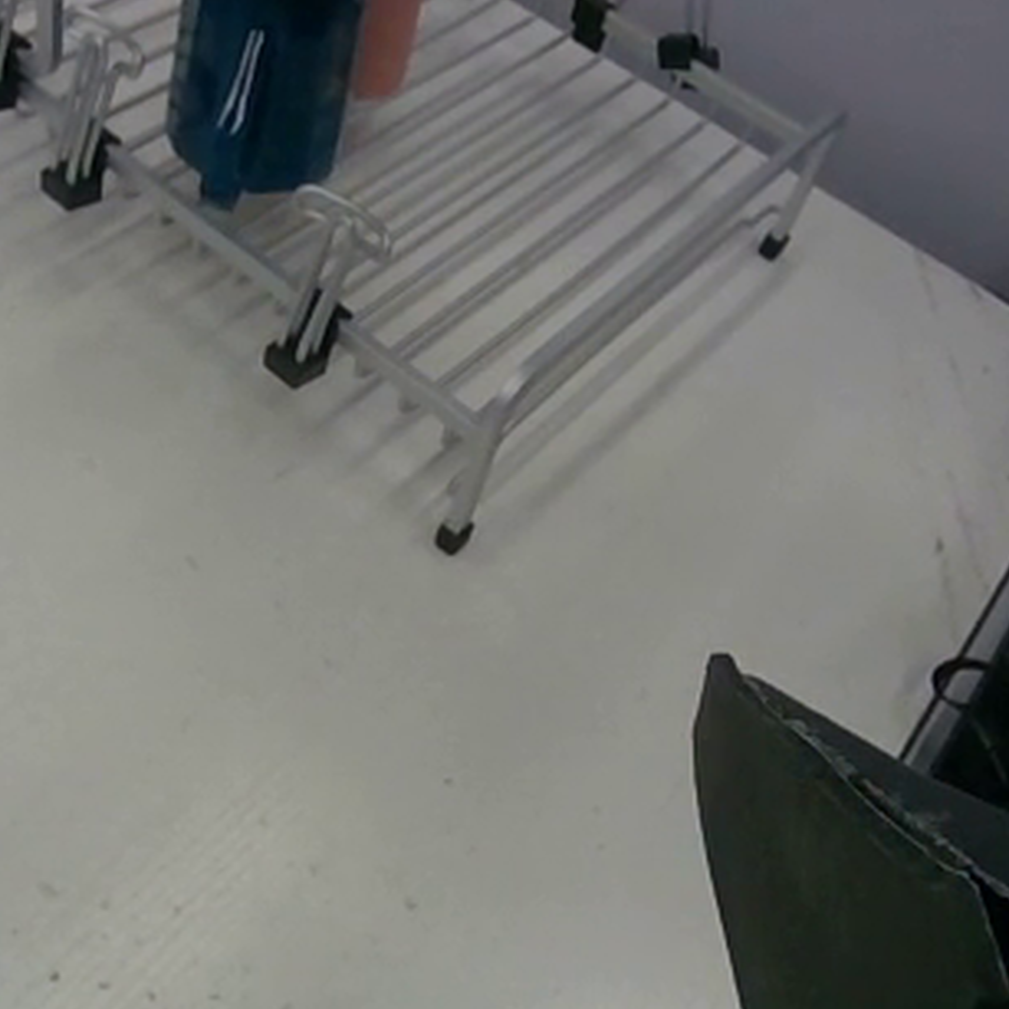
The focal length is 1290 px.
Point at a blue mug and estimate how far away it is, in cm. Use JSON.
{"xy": [267, 47], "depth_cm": 51.7}
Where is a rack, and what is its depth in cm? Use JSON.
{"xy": [566, 162], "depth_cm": 71.9}
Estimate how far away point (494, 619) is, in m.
0.529
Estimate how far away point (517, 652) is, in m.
0.523
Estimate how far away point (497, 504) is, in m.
0.566
